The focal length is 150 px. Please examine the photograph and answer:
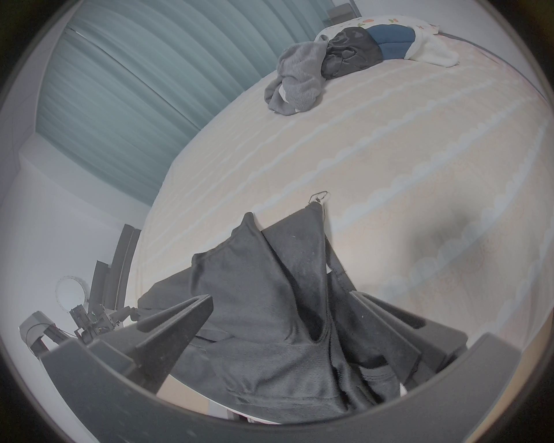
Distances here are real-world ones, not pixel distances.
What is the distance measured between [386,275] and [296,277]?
8.0cm

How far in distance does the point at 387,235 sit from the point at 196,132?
1.731 m

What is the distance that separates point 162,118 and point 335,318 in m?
1.835

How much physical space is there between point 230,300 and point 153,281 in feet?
1.325

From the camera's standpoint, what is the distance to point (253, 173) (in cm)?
26.4

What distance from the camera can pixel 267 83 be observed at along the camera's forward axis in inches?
23.21

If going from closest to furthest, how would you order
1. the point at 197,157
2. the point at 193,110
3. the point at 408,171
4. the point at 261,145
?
the point at 408,171, the point at 261,145, the point at 197,157, the point at 193,110

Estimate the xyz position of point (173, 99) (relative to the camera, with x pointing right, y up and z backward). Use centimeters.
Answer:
(-92.4, 109.7, -93.0)

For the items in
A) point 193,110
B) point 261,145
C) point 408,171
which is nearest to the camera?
point 408,171

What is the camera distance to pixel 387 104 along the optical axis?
0.522 ft

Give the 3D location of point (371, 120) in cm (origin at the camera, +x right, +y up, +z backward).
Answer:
(13.5, 14.3, -16.6)

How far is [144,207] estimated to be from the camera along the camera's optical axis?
187.0 centimetres

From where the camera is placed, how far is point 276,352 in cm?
10.8

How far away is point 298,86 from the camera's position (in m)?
0.231

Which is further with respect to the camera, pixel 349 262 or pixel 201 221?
pixel 201 221

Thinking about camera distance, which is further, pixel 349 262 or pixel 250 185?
pixel 250 185

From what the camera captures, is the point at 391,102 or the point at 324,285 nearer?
the point at 324,285

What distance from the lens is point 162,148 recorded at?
51.28 inches

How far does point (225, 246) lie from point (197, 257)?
0.242 feet

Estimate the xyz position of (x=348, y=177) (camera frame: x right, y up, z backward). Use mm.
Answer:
(81, 50, -156)

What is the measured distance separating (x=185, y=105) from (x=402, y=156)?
163.9 centimetres

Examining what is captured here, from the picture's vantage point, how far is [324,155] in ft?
0.619

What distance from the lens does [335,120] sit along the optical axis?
8.07 inches
